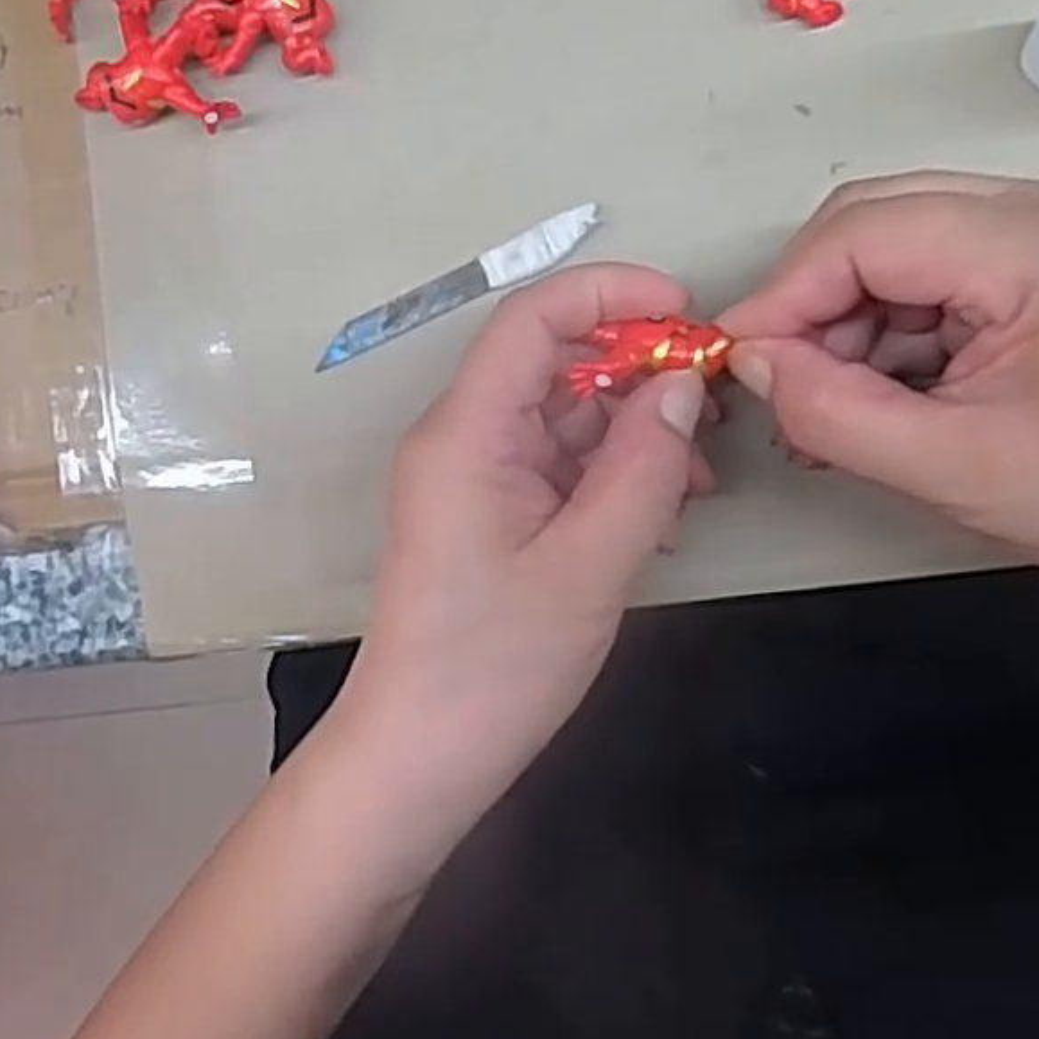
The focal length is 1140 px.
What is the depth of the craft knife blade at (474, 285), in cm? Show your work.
Opposite edges: (320, 359), (600, 219)
Real size ~ 8.2 cm
Size in the image = sqrt((600 - 320)**2 + (359 - 219)**2) = 313 px
Depth = focal length * real size / size in the image = 1140 * 8.2 / 313 = 29.9 cm
